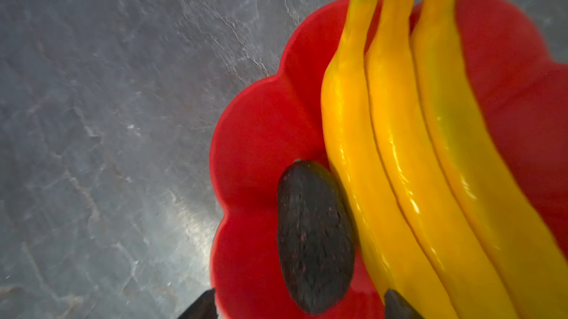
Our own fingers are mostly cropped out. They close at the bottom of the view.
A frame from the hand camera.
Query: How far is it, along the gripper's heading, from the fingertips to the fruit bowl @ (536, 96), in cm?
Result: approximately 7.8 cm
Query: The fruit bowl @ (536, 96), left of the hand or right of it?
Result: right
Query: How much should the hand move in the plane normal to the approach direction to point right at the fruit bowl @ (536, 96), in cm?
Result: 15.1 cm to the right; 7.3 cm up
